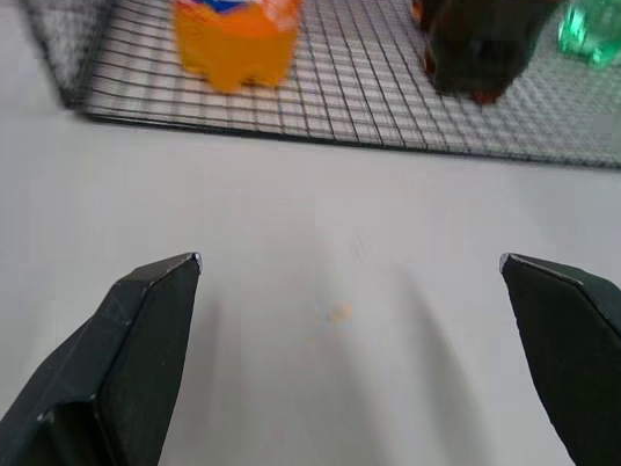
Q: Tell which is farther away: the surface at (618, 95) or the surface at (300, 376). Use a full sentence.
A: Ranking the surface at (618, 95) and the surface at (300, 376) by depth, the farther comes out as the surface at (618, 95).
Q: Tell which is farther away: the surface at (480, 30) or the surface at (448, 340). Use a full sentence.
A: Ranking the surface at (480, 30) and the surface at (448, 340) by depth, the farther comes out as the surface at (480, 30).
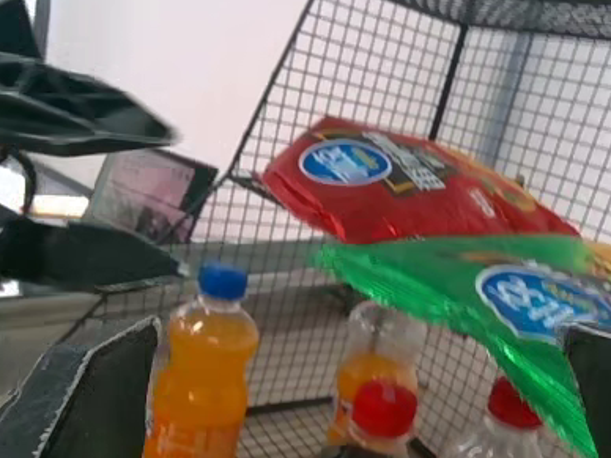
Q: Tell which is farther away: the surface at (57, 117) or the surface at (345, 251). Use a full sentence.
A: Ranking the surface at (57, 117) and the surface at (345, 251) by depth, the farther comes out as the surface at (345, 251).
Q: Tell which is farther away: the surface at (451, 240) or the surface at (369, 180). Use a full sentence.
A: Ranking the surface at (451, 240) and the surface at (369, 180) by depth, the farther comes out as the surface at (369, 180).
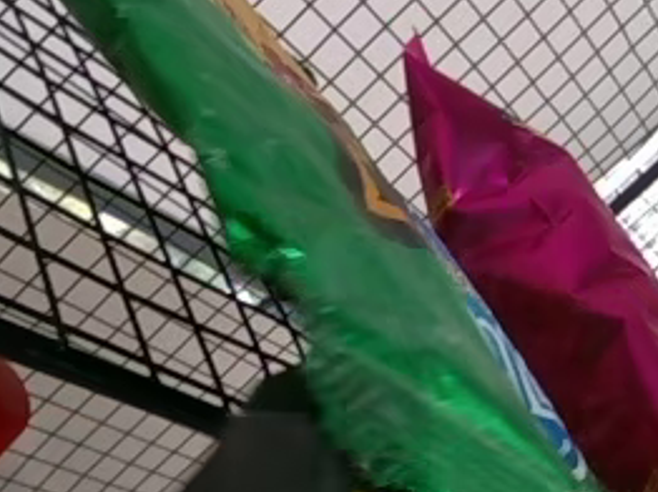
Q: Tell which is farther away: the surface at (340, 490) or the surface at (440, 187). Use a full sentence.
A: Ranking the surface at (340, 490) and the surface at (440, 187) by depth, the farther comes out as the surface at (440, 187).
